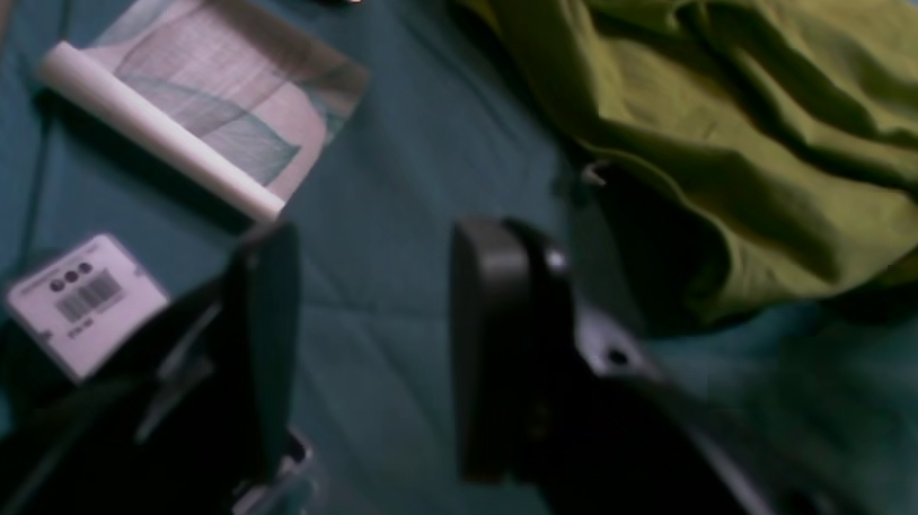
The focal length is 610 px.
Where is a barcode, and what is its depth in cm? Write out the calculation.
Pixel: (98, 291)
Opposite edges: (63, 313), (114, 280)
Size in pixels = sqrt((114 - 63)**2 + (313 - 280)**2) = 61 px
Physical size ~ 2.2 cm
Distance = focal length * physical size / size in pixels = 610 * 2.2 / 61 = 22.0 cm
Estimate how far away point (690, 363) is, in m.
0.320
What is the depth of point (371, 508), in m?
0.256
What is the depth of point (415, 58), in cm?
33.8
